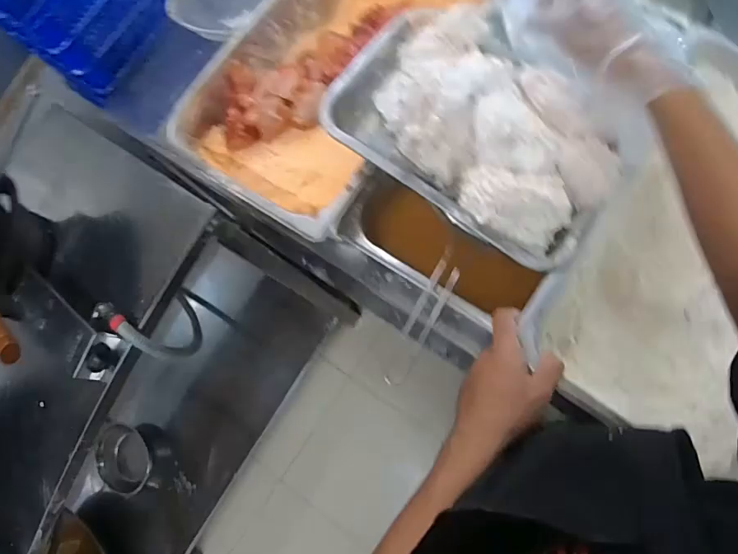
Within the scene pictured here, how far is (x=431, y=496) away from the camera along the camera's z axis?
0.413 m

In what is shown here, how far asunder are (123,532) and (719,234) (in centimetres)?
169.7

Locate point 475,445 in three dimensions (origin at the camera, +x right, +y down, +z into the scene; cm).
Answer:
(9.5, 15.0, 42.8)

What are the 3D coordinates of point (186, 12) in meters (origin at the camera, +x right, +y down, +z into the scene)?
(-0.340, -0.494, 0.805)

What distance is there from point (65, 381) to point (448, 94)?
31.08 inches

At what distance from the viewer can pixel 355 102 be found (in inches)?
21.80

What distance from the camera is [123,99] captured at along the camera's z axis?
96.0cm

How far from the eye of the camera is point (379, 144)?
559mm

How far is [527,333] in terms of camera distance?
0.473 metres

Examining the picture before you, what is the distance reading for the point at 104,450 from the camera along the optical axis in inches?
56.25

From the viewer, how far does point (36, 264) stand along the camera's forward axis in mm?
801

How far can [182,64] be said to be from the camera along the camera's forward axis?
0.909m

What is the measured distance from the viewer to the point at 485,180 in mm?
485

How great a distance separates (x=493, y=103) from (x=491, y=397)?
29.0 centimetres

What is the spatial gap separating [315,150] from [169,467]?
1.210 meters

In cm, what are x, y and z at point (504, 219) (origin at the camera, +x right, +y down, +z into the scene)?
(13.2, -5.7, 48.4)
